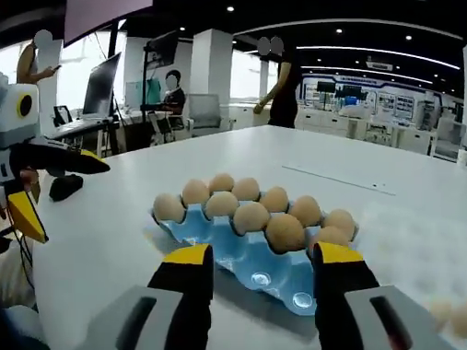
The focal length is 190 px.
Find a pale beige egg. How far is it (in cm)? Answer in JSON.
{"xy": [274, 200], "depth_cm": 24.9}
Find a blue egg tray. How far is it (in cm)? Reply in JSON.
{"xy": [283, 275], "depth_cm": 15.3}
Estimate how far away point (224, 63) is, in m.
4.432
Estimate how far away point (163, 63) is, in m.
1.519
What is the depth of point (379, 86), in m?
5.443
